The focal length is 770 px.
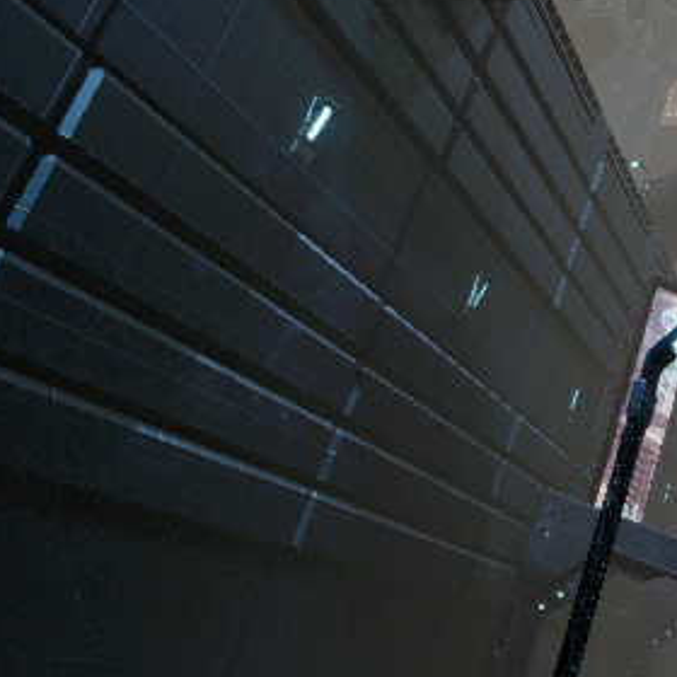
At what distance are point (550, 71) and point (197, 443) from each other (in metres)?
9.76

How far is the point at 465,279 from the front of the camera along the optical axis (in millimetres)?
13723

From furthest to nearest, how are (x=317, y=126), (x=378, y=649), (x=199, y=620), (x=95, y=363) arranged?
1. (x=378, y=649)
2. (x=199, y=620)
3. (x=317, y=126)
4. (x=95, y=363)

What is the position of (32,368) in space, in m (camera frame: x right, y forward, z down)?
(-2.82, 7.09, 0.25)

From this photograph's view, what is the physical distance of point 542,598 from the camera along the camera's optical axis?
17.8 metres

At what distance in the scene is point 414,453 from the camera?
518 inches

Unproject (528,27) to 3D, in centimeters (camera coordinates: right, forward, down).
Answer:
(334, 1312, -550)

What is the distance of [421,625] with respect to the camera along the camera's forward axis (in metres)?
15.2

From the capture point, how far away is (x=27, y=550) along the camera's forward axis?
7.78 m

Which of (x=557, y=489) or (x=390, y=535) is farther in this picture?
(x=557, y=489)

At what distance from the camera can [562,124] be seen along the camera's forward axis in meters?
15.1

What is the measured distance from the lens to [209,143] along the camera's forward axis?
826cm

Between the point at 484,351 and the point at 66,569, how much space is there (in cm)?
895

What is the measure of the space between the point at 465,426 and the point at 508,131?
212 inches

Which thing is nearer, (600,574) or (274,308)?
(600,574)

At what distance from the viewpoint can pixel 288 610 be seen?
11.7m

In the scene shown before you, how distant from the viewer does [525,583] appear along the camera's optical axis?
17.8 m

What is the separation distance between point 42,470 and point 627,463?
16.7 ft

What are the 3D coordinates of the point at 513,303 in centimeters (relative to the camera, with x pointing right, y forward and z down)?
(342, 1554, -78)

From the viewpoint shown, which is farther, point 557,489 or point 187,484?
point 557,489

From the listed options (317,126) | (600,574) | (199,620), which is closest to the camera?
(600,574)

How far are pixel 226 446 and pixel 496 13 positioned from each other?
27.3 feet

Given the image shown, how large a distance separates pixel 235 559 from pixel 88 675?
2.21m
